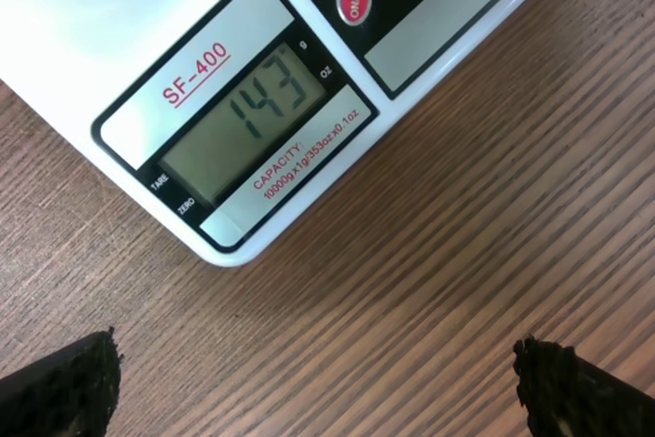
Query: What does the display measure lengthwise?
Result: 2.0 inches
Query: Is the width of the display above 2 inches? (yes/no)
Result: no
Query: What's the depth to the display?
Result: 5.1 inches
